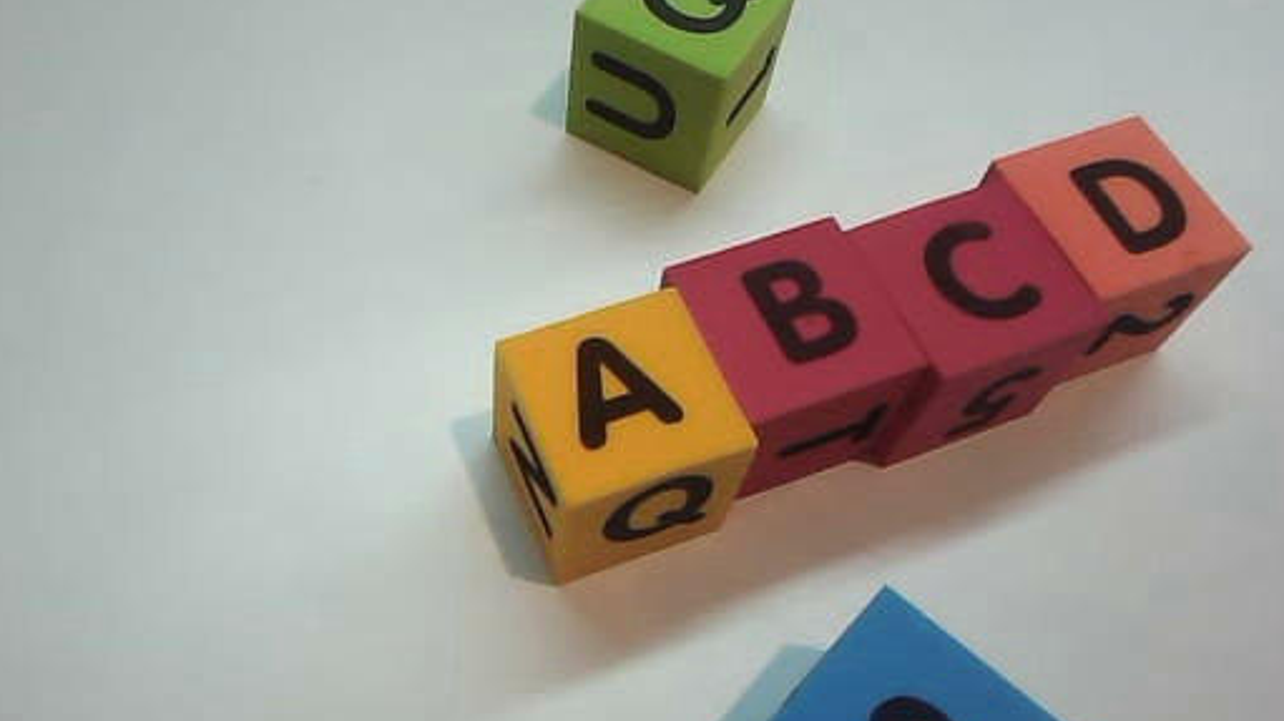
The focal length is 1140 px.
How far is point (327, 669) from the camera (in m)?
0.291
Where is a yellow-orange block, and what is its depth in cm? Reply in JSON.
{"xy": [624, 440], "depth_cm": 27.0}
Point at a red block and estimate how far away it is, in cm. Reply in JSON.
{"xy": [820, 360], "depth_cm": 28.3}
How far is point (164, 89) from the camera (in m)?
0.390
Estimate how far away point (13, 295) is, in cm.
34.5
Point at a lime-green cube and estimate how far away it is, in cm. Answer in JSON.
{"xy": [682, 28], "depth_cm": 34.1}
